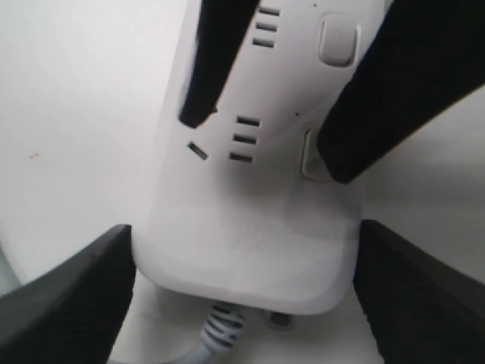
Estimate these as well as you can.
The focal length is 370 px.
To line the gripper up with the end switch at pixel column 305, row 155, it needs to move 0.018 m to the right.
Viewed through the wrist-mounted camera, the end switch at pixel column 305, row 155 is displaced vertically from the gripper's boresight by 0.034 m up.
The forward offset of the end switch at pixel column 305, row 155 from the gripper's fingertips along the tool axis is 0.008 m.
